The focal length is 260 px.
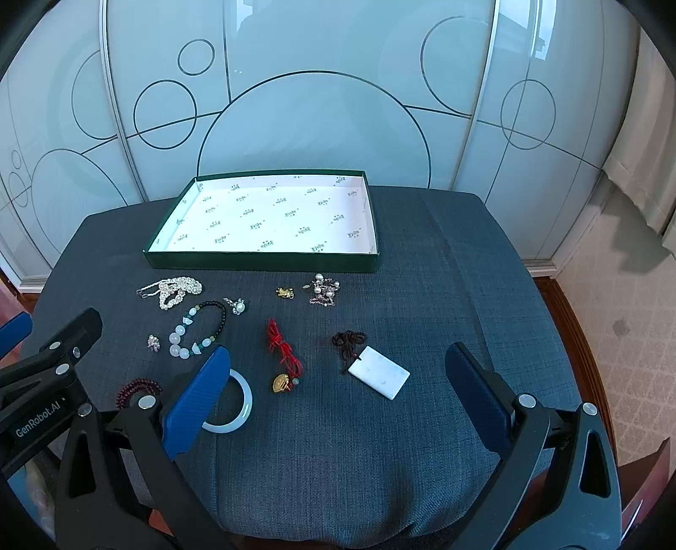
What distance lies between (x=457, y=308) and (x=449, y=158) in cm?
35.0

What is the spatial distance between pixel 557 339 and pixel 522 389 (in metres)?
0.12

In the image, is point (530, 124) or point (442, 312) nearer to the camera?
point (442, 312)

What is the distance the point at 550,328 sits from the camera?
0.931ft

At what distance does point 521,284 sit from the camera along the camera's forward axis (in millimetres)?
337

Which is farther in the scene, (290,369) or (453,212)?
(453,212)

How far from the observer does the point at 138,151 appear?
38.4cm

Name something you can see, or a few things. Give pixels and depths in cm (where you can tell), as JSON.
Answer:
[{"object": "pale carpet", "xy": [634, 338]}, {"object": "mixed bead bracelet", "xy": [196, 332]}, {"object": "pale jade bangle", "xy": [247, 401]}, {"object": "pearl necklace", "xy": [175, 291]}, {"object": "white stone pendant", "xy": [379, 377], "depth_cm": 24.1}, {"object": "green box", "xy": [262, 259], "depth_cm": 31.1}]

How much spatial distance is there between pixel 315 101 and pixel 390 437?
494 millimetres

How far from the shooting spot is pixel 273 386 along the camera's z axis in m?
0.23

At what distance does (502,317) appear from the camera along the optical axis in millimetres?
296

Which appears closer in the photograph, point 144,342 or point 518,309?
point 144,342

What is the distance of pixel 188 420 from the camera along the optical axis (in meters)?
0.07

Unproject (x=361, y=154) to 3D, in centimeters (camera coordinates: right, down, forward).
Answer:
(4.6, -23.2, 47.0)

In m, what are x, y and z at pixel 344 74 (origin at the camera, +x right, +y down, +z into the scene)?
(0.011, -0.335, 0.346)

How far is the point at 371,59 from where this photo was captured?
0.32 metres

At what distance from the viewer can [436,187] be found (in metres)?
0.54

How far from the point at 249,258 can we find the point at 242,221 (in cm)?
11.4
